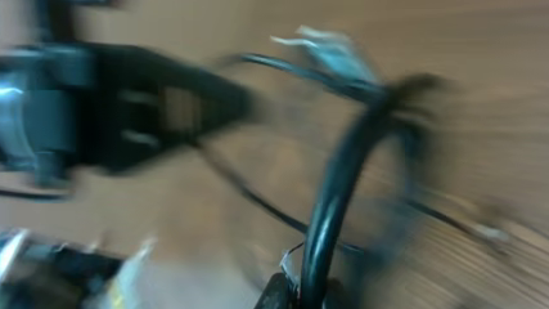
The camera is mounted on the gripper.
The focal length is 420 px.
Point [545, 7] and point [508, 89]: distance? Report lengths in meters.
Roughly 0.09 m.
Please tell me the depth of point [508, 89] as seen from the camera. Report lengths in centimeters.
Approximately 39 cm.
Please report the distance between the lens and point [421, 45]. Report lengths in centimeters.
Estimated at 51 cm.
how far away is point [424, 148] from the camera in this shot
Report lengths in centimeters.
I'd estimate 45 cm.
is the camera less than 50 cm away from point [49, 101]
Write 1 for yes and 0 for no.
1
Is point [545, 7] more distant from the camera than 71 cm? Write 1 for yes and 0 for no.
0
